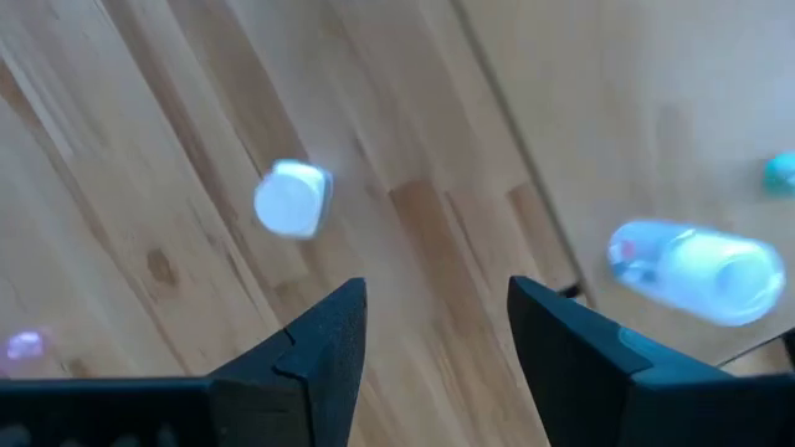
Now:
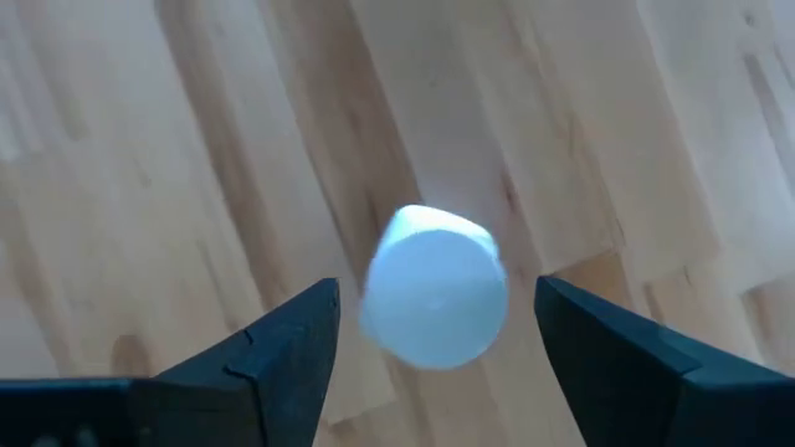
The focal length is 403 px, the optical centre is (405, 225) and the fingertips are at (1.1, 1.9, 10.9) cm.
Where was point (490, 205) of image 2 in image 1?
[347, 153]
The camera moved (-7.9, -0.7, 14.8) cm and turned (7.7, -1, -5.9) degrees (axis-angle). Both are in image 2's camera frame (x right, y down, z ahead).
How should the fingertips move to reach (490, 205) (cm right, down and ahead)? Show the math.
Same point in image 1: (347, 153)
Lens distortion: small
Corrected for the turn = (347, 153) rotated by (-7.7, 1, 5.9) degrees = (360, 203)
Disparity in x = 360 - 490 = -130 px
Pixels from centre = 360 - 405 = -45 px
Depth = (focal length * move right - pixels from centre * move ahead) / disparity = (403 * (-7.9) - (-45) * 14.8) / (-130) = (-3183.7 - (-666)) / (-130) = -2517.7 / (-130) = 19.4 cm
Right of the camera = (x - centre x) * depth / focal length = (490 - 405) * 19.4 / 403 = 4.1 cm
Down from the camera = (y - centre y) * depth / focal length = (205 - 225) * 19.4 / 403 = -1.0 cm
From the fingertips = (right, down, depth) - fingertips = (4.1, -1.0, 19.4) - (1.1, 1.9, 10.9) = (3.0, -2.9, 8.5) cm
Is that point where the fingertips would close? no
